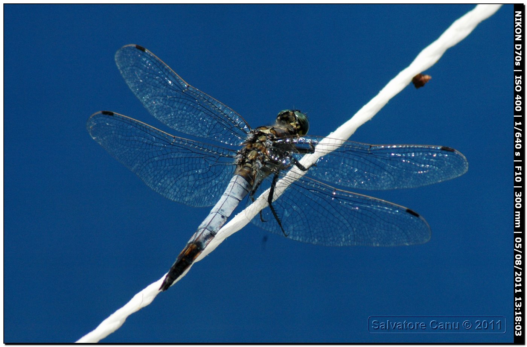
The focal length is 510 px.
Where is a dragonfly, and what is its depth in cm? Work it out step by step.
Pixel: (260, 166)
Edges: (89, 118), (429, 226)
Span in the image = √((429 - 89)² + (226 - 118)²) = 357 px
True span ≈ 7.9 cm
Distance from the camera = focal length × true span / span in the image = 510 × 7.9 / 357 = 11.3 cm
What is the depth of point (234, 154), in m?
0.116
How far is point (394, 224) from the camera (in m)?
0.102
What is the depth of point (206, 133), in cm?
12.2
